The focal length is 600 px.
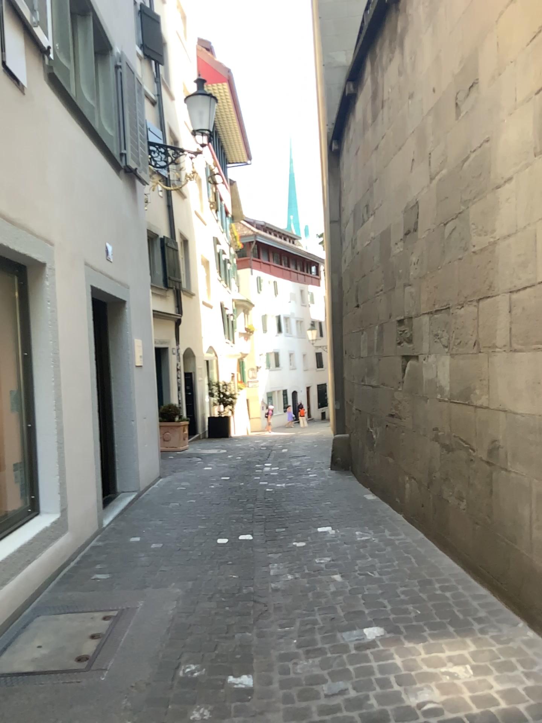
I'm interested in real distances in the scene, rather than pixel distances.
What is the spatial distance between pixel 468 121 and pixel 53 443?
130 inches

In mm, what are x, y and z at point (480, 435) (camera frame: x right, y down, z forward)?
(1149, 417, 3324)

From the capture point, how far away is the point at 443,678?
2424 mm

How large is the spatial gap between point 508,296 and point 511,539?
3.90ft

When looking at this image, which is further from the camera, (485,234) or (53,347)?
(53,347)

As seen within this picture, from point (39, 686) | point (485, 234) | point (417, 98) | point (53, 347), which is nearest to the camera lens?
point (39, 686)

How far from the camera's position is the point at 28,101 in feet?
12.7

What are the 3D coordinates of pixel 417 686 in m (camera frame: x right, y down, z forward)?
(0.58, 1.30, 2.38)

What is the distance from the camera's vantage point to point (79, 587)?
3674mm

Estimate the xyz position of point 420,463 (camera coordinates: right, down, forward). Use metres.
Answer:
(1.10, 0.77, 4.45)

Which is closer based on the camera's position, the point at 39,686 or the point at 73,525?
the point at 39,686

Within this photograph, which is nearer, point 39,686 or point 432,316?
point 39,686

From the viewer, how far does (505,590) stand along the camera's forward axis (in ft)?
9.98

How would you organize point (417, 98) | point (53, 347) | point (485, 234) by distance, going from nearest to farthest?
point (485, 234) < point (53, 347) < point (417, 98)

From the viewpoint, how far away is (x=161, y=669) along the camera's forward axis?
8.75 feet

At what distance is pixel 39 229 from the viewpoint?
3867 mm

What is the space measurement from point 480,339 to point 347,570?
1.67 metres

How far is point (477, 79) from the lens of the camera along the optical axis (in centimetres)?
332

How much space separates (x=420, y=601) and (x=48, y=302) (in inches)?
118

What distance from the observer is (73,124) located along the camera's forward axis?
4.95 m

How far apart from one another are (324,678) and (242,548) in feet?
6.45

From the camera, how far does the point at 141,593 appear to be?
355 cm

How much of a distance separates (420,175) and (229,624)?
128 inches
